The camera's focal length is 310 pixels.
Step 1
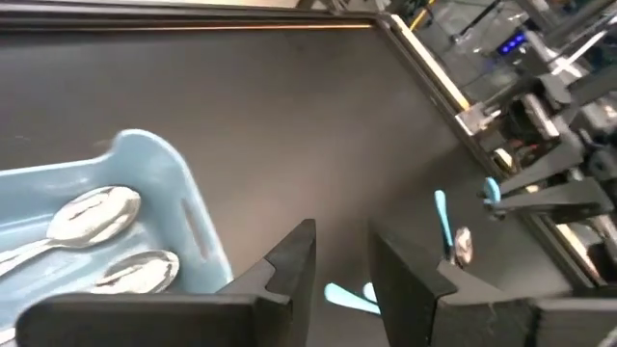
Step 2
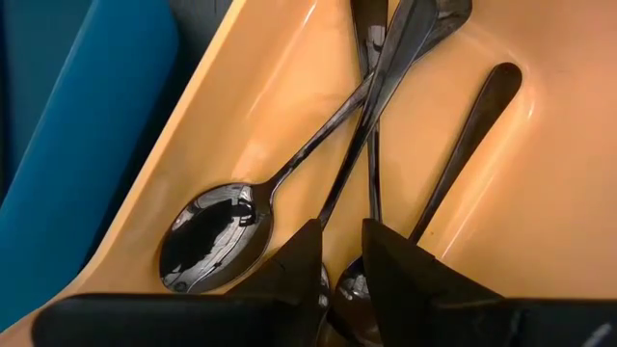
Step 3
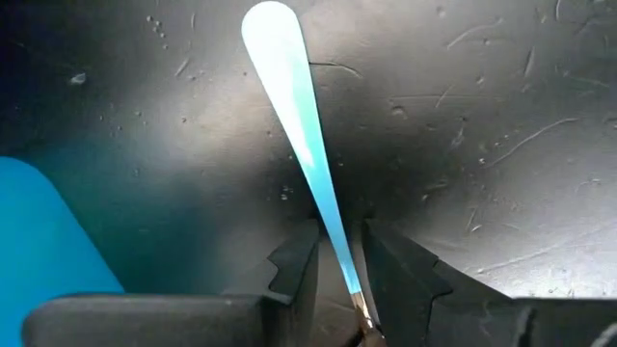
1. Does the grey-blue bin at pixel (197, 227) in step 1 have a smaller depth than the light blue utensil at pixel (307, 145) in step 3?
Nope.
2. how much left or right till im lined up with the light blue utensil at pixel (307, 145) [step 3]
Left by 0.011m.
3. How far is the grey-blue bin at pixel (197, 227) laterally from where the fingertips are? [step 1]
Left by 0.085m.
